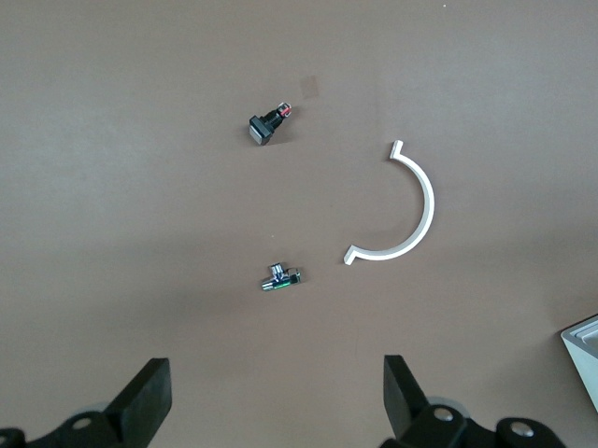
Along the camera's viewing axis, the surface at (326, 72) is 512 millimetres out.
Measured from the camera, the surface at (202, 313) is 576 millimetres away.
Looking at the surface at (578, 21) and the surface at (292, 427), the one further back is the surface at (292, 427).
